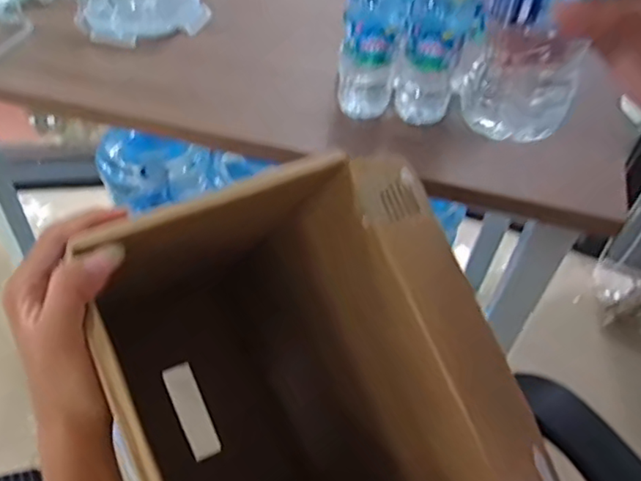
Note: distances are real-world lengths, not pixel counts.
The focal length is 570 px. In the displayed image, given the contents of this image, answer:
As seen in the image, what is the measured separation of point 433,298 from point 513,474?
0.110 meters

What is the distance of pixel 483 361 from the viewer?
1.223 feet

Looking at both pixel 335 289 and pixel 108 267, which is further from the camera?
pixel 335 289

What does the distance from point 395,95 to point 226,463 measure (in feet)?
1.532

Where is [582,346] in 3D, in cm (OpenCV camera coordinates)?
(59.5, 25.1, 140.9)

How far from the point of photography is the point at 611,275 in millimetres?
1433

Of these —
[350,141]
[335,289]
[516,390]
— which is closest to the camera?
[516,390]

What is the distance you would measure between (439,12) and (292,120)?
19.2 centimetres

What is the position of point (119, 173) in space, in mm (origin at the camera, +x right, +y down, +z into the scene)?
(-442, -147, 1214)

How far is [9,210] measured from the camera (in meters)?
1.026

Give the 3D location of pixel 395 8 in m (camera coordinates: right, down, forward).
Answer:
(0.076, -0.250, 0.664)

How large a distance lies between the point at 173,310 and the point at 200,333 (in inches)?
1.63

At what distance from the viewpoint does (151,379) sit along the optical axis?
0.606 metres

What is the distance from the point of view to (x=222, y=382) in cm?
64.1

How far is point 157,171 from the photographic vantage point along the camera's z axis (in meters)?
1.018

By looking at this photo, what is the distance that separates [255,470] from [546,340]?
99.8 centimetres

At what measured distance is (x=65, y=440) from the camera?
277mm

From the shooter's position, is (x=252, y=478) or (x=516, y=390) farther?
(x=252, y=478)

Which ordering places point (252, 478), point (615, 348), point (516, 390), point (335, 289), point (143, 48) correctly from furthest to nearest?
point (615, 348), point (143, 48), point (252, 478), point (335, 289), point (516, 390)

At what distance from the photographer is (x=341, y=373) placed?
18.16 inches

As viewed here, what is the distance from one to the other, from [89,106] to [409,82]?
15.07 inches

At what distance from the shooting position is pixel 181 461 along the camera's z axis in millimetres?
596

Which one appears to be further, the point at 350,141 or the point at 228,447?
the point at 350,141
